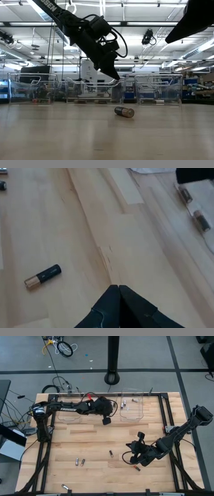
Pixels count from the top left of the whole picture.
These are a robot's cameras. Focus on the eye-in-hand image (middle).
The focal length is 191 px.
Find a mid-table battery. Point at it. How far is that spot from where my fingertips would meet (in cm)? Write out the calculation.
Where the fingertips would meet: pixel (116, 291), depth ≈ 10.9 cm
Mid-table battery: pixel (43, 276), depth ≈ 24.7 cm
Forward = object depth − fingertip depth = 24.7 − 10.9 = 13.8 cm
Right of the fingertips ≈ -8.2 cm
Down from the fingertips ≈ 0.4 cm
Distance = √(forward² + right² + down²) = √(13.8² + (-8.2)² + 0.4²) = 16.1 cm
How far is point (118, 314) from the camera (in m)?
0.070
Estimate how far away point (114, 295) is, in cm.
8.7
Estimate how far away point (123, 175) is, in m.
0.431
